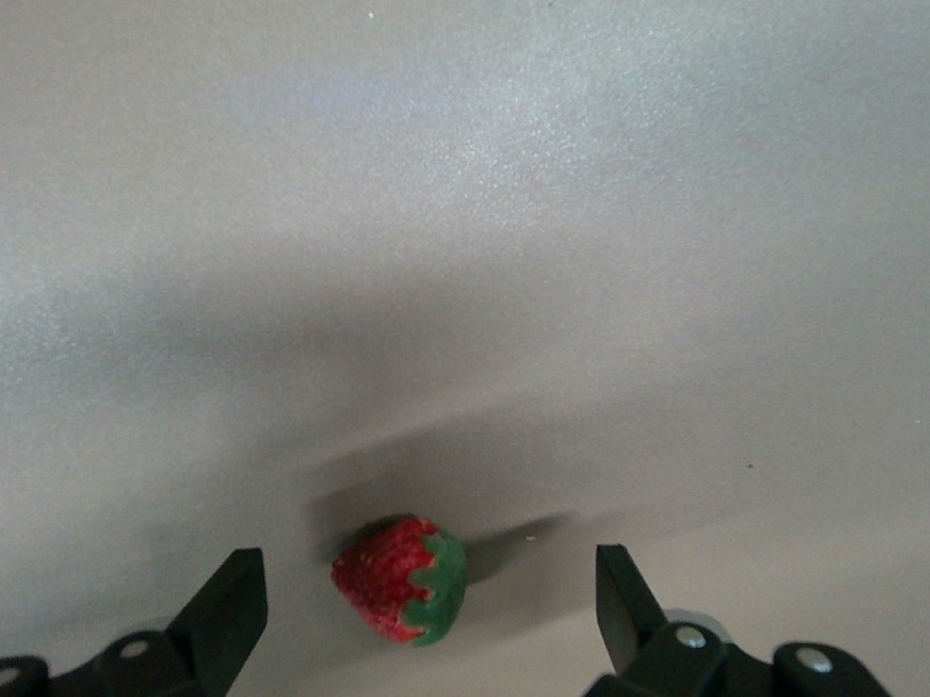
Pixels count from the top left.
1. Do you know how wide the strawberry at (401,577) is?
Approximately 3.2 cm.
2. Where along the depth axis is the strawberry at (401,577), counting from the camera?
I'd estimate 14.6 cm.
